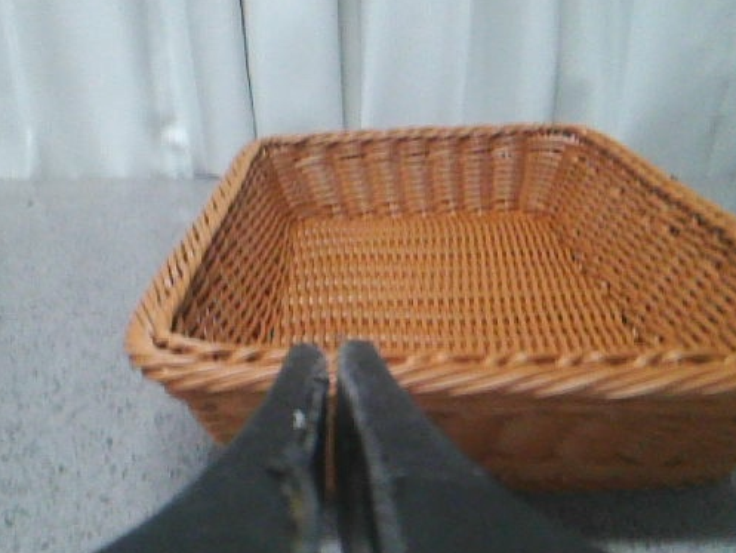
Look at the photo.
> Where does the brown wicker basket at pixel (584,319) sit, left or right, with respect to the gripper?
Right.
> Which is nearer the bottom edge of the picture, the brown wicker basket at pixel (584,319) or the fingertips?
The fingertips.
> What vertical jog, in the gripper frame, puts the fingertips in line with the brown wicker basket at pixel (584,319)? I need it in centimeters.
9.6 centimeters down.
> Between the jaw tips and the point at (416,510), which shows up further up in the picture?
The jaw tips.
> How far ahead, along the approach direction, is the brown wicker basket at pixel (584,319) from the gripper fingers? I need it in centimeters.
21.6 centimeters.
